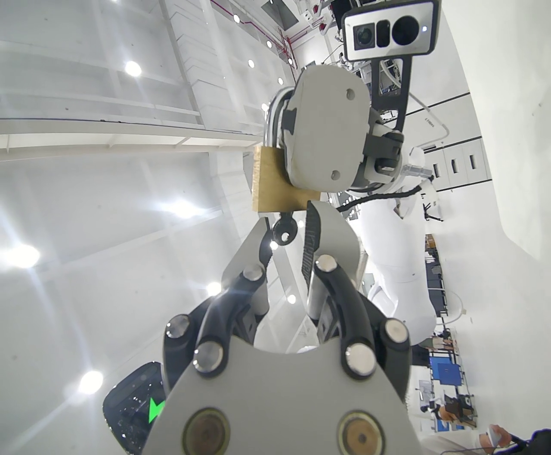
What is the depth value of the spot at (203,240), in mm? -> 3838 millimetres.
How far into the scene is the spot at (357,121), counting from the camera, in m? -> 0.13 metres.
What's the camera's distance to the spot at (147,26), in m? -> 3.64 metres.
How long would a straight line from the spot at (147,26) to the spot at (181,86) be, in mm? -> 1265 millimetres.
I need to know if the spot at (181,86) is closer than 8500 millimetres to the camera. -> Yes.
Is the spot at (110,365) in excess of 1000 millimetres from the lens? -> Yes.
